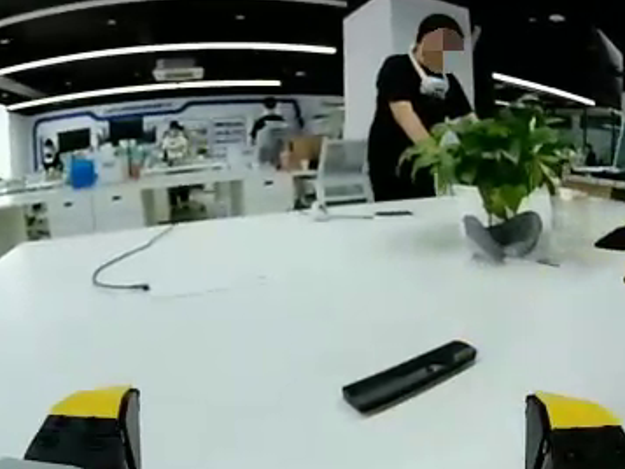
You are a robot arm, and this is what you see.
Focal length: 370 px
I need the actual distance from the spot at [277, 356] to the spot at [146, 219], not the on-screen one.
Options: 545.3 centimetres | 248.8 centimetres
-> 248.8 centimetres
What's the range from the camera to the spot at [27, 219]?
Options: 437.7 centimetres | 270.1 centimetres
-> 270.1 centimetres
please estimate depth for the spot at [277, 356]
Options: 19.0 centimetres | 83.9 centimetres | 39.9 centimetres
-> 39.9 centimetres
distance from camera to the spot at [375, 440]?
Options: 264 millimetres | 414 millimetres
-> 264 millimetres
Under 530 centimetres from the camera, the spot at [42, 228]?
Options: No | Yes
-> Yes
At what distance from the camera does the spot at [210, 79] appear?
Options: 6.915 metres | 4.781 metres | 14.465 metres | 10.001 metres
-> 4.781 metres
